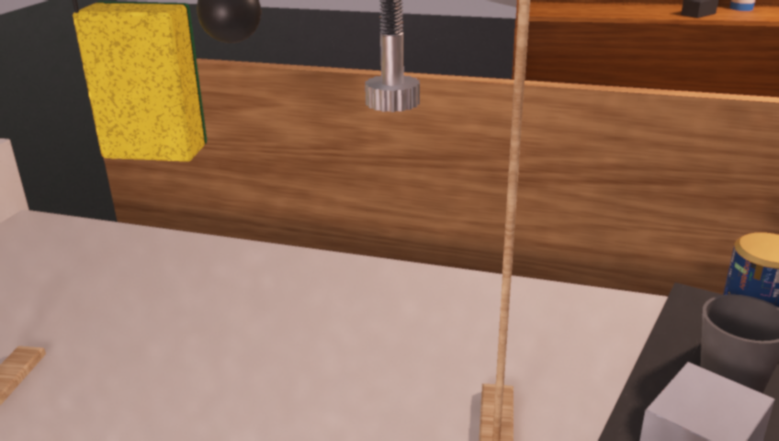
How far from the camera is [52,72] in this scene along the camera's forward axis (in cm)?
398.5

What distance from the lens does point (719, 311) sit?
715mm

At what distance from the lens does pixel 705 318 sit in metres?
0.680

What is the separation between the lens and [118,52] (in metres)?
0.529

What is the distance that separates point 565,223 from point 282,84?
476mm

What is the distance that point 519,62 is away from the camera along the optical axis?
48.9 cm

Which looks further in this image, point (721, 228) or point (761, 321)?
point (721, 228)

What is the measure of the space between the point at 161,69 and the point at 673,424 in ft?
1.542

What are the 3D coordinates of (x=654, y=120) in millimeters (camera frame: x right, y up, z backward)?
(356, 134, -1000)

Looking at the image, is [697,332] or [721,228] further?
[721,228]

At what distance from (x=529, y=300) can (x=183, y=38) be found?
50.4 cm

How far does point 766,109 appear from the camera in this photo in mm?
954

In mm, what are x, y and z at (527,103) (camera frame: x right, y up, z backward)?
(193, 164, -1039)

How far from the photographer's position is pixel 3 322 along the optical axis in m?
0.843

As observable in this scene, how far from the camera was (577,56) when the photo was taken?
1636mm

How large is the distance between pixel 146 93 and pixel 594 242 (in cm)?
75.3

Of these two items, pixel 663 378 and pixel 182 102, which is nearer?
pixel 182 102
